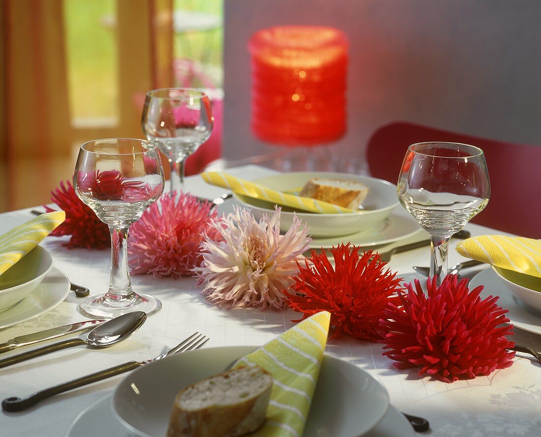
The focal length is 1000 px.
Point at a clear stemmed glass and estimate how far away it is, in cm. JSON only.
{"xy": [119, 206], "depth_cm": 99.9}
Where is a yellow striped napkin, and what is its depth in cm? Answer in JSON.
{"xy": [270, 194], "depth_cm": 121.2}
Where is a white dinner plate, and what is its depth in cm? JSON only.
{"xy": [365, 237], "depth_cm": 119.3}
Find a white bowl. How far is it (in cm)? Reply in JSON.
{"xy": [327, 221], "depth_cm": 116.0}
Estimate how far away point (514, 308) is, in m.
1.004
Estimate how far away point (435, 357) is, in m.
0.914
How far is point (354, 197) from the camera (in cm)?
126.9
